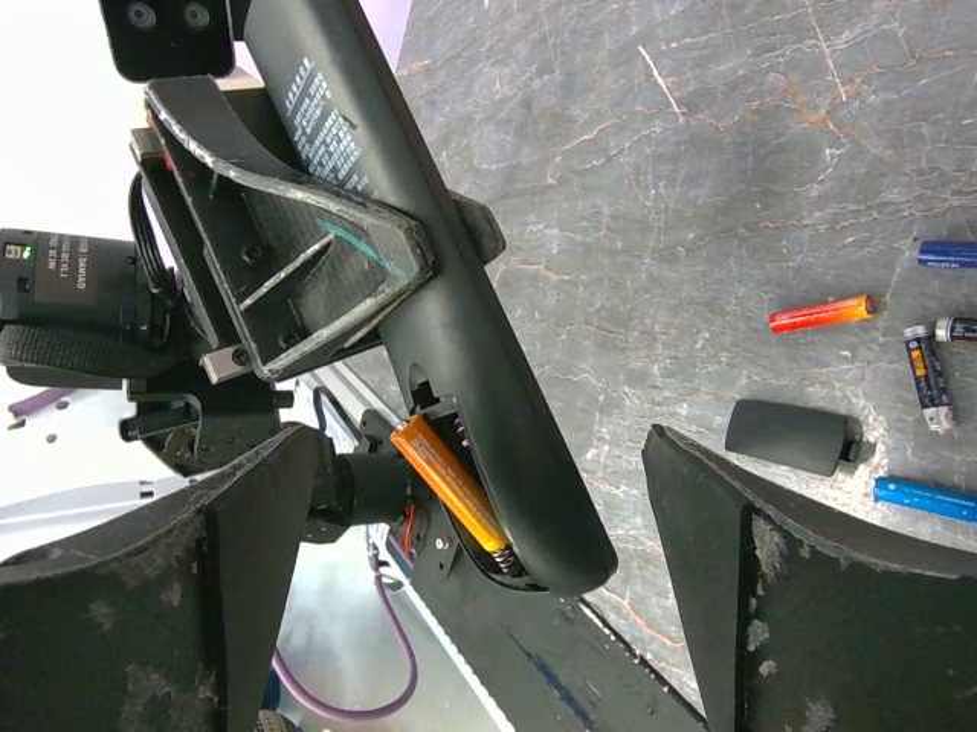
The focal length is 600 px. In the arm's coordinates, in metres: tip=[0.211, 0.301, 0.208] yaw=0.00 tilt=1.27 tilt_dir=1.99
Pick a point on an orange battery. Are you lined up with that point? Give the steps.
Orange battery: pixel (415, 438)
Where the gripper would land if lowered straight down: (476, 439)
Error right in the picture ~ -0.014 m
Error up in the picture ~ 0.000 m
Picture right, in the arm's axes = (cos(yaw), sin(yaw)) = (cos(0.00), sin(0.00)) = (1.000, 0.000)
Picture up, in the arm's axes = (-sin(yaw), cos(yaw)) = (0.000, 1.000)
Move = error right * picture right + error up * picture up = -0.014 * (1.000, 0.000) + 0.000 * (0.000, 1.000) = (-0.014, 0.000) m
Goal = tip + move = (0.211, 0.301) + (-0.014, 0.000) = (0.197, 0.301) m
Length of the move = sqrt((-0.014)**2 + 0.000**2) = 0.014 m
Lined up (within 0.02 m)? 0.014 < 0.02, so yes
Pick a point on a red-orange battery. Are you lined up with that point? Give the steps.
Red-orange battery: pixel (852, 308)
Where the gripper would land if lowered straight down: (476, 439)
Error right in the picture ~ 0.022 m
Error up in the picture ~ 0.059 m
Picture right, in the arm's axes = (cos(yaw), sin(yaw)) = (cos(0.00), sin(0.00)) = (1.000, 0.000)
Picture up, in the arm's axes = (-sin(yaw), cos(yaw)) = (0.000, 1.000)
Move = error right * picture right + error up * picture up = 0.022 * (1.000, 0.000) + 0.059 * (0.000, 1.000) = (0.022, 0.059) m
Goal = tip + move = (0.211, 0.301) + (0.022, 0.059) = (0.233, 0.360) m
Length of the move = sqrt(0.022**2 + 0.059**2) = 0.063 m
Lined up (within 0.02 m)? 0.063 >= 0.02, so no
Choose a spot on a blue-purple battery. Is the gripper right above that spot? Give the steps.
Blue-purple battery: pixel (951, 255)
Where the gripper would land if lowered straight down: (476, 439)
Error right in the picture ~ 0.059 m
Error up in the picture ~ 0.072 m
Picture right, in the arm's axes = (cos(yaw), sin(yaw)) = (cos(0.00), sin(0.00)) = (1.000, 0.000)
Picture up, in the arm's axes = (-sin(yaw), cos(yaw)) = (0.000, 1.000)
Move = error right * picture right + error up * picture up = 0.059 * (1.000, 0.000) + 0.072 * (0.000, 1.000) = (0.059, 0.072) m
Goal = tip + move = (0.211, 0.301) + (0.059, 0.072) = (0.270, 0.373) m
Length of the move = sqrt(0.059**2 + 0.072**2) = 0.093 m
Lined up (within 0.02 m)? 0.093 >= 0.02, so no
